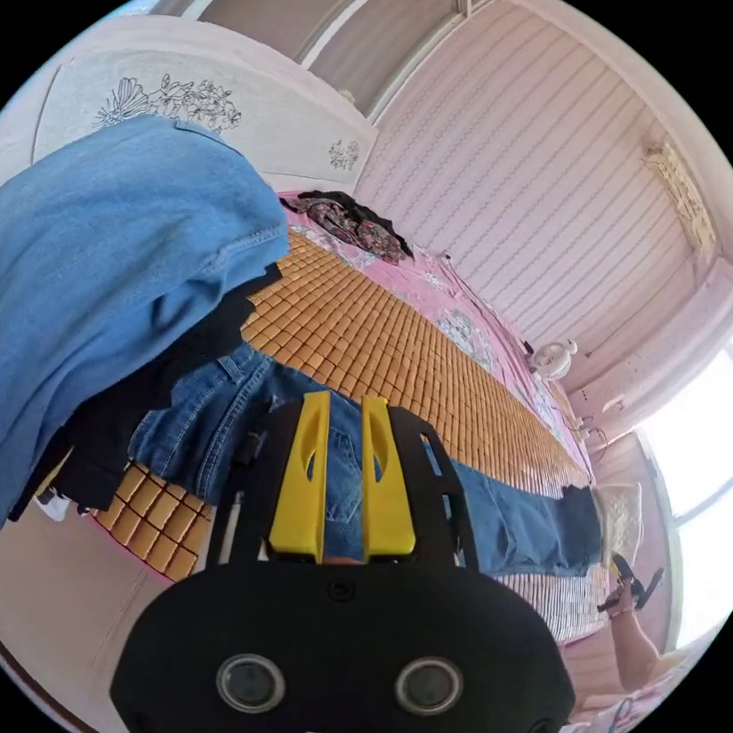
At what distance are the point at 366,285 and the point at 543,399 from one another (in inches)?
42.65

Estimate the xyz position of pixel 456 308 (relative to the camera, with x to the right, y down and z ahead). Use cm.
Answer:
(43.1, -28.2, 114.8)

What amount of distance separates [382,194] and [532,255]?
1.158 metres

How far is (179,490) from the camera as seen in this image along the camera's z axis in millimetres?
199

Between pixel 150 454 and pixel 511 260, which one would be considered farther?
pixel 511 260

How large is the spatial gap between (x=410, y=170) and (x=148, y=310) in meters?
1.936

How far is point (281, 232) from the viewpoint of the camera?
15.7cm

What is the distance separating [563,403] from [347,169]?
2.019 metres

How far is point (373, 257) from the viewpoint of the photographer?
0.958 m

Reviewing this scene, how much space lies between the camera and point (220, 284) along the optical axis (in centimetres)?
12.4

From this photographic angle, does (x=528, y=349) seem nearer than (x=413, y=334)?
No

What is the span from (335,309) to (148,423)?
45.4cm

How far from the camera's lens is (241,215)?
0.452 feet

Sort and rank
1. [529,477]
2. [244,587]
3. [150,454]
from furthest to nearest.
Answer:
[529,477], [150,454], [244,587]

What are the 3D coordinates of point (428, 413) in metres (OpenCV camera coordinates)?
(0.131, 0.096, 0.512)

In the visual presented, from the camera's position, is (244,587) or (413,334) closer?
(244,587)

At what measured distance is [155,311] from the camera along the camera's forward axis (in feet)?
0.342

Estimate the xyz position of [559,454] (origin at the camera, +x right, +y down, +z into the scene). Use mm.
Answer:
(834, 348, 850)

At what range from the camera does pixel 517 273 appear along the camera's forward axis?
5.324 ft

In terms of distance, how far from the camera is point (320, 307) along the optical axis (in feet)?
1.795

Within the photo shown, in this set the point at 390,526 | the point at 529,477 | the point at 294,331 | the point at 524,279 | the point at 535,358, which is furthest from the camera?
the point at 524,279

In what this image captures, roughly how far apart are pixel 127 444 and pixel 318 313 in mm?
423

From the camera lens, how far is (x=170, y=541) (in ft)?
0.531
